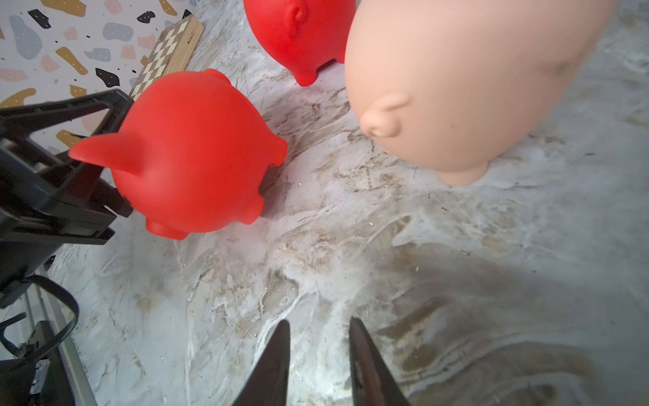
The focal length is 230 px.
From where the picture was taken, the table at x=351, y=245 is about 6.4 inches away.
Point x=92, y=96 has a depth from the camera of 6.4 inches.
Point x=74, y=390 is at a depth of 10.3 inches.
The distance separating point x=74, y=390 and the table at x=351, y=245 is roughly 14.4 inches.
